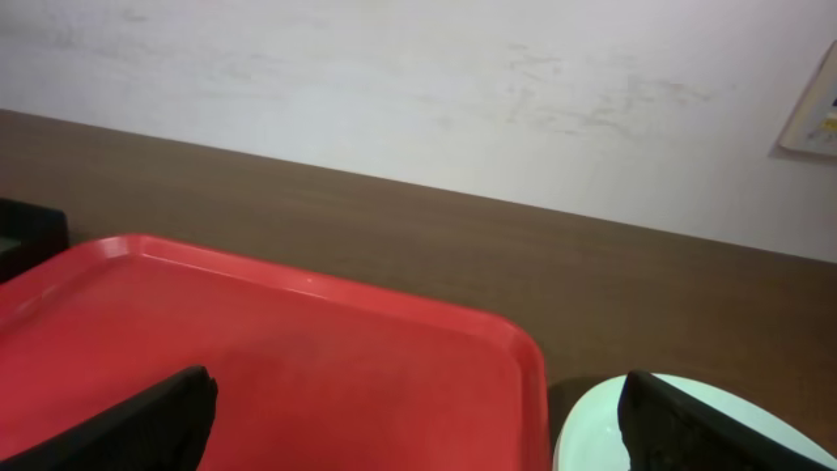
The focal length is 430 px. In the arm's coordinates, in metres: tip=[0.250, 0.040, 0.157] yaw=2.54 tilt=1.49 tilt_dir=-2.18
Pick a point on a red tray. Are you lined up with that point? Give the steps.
Red tray: at (382, 380)
Spot straight below the gripper: below the picture
Error right in the picture ≈ -0.005 m
Error up in the picture ≈ 0.148 m
Picture right, in the arm's axes = (cos(yaw), sin(yaw)) = (cos(2.54), sin(2.54)) = (-0.824, 0.566)
Picture up, in the arm's axes = (-sin(yaw), cos(yaw)) = (-0.566, -0.824)
Move = error right * picture right + error up * picture up = -0.005 * (-0.824, 0.566) + 0.148 * (-0.566, -0.824) = (-0.080, -0.125) m
Goal = tip + move = (0.250, 0.040) + (-0.080, -0.125) = (0.170, -0.085) m
Length of the move = sqrt((-0.080)^2 + (-0.125)^2) = 0.148 m
Lined up (within 0.02 m)? 0.148 >= 0.02, so no
